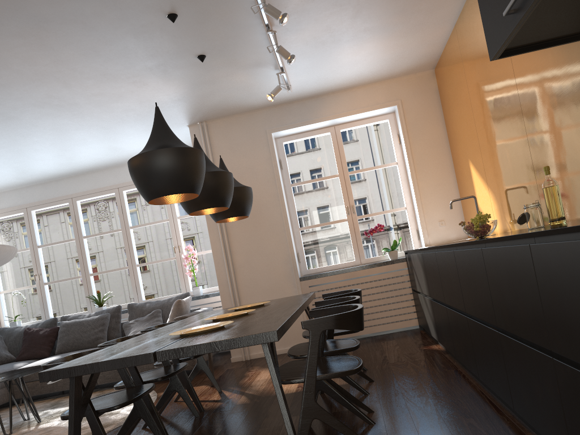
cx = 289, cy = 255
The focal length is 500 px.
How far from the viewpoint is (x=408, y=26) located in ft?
14.2

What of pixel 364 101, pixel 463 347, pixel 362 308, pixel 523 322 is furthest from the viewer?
pixel 364 101

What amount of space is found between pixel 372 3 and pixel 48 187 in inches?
206

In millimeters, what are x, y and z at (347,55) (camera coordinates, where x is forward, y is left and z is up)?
(4682, -537, 1869)

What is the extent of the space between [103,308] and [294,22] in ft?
15.0

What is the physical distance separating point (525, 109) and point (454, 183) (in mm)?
2208

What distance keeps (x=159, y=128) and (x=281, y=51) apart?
64.3 inches

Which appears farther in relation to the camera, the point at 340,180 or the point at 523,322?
the point at 340,180

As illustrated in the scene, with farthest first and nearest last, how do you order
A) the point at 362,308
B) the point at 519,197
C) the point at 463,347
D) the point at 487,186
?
the point at 487,186, the point at 519,197, the point at 463,347, the point at 362,308

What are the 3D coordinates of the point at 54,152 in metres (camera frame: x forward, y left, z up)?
(5.88, 2.76, 1.20)

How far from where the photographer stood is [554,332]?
1.68 metres

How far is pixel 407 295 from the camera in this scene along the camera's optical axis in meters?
5.52

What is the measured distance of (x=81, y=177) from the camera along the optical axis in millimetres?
6981

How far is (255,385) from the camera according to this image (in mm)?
4296

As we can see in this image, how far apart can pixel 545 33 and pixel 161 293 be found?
62.1 metres

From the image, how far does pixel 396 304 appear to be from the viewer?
554 cm

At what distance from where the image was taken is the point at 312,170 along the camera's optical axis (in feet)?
187

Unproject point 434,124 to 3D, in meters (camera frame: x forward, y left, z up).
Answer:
(5.52, -1.59, 1.43)

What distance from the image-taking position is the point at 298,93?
5.46m

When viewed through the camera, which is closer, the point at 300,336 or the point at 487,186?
the point at 487,186

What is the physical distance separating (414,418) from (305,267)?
3.30 metres

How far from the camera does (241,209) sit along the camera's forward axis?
398 centimetres
